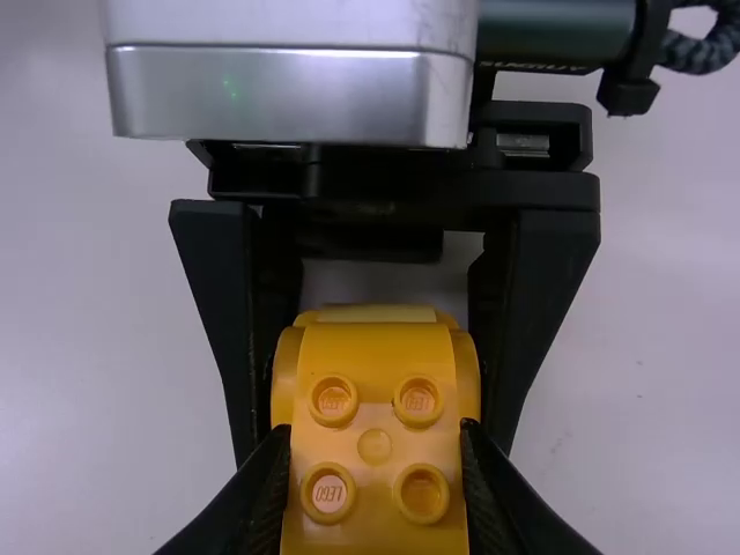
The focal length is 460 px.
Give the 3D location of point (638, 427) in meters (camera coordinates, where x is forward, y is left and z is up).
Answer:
(0.140, -0.083, -0.045)

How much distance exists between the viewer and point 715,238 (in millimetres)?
172

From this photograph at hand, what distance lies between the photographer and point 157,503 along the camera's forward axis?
0.133 m

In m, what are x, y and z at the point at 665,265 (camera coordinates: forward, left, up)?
(0.167, -0.109, 0.007)

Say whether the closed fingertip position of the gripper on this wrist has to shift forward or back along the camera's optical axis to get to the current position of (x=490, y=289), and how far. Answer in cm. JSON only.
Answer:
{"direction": "forward", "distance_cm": 1.9}

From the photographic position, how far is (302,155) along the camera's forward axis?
0.102 meters

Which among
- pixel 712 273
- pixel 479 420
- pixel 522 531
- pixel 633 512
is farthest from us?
pixel 712 273

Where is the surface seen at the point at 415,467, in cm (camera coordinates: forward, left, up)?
(8.2, -0.8, -3.3)

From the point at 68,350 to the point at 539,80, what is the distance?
0.748 ft

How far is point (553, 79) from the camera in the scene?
21.5 centimetres

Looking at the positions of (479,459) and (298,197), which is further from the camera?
(298,197)

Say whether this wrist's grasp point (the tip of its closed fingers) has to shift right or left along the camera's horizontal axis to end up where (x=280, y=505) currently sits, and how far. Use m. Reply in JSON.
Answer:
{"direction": "left", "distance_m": 0.017}

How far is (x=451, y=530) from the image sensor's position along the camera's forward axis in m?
0.080

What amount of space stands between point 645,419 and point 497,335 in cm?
7.4

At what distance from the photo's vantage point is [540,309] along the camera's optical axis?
10.1 centimetres

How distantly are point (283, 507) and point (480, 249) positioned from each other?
0.119 meters

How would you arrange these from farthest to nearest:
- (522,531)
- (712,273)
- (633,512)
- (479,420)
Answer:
(712,273) → (633,512) → (479,420) → (522,531)

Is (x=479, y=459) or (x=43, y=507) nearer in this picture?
(x=479, y=459)

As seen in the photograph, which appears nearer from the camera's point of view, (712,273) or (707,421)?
(707,421)

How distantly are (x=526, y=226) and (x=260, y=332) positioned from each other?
66 mm

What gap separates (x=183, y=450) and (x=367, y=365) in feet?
0.270

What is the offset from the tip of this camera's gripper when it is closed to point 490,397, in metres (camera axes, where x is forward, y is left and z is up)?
(0.014, -0.028, 0.007)

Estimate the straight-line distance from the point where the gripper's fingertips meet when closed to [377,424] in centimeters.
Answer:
1.0

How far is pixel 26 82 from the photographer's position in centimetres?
22.4

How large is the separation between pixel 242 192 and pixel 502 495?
8.0 centimetres

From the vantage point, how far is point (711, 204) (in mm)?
179

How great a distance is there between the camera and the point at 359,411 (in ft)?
0.292
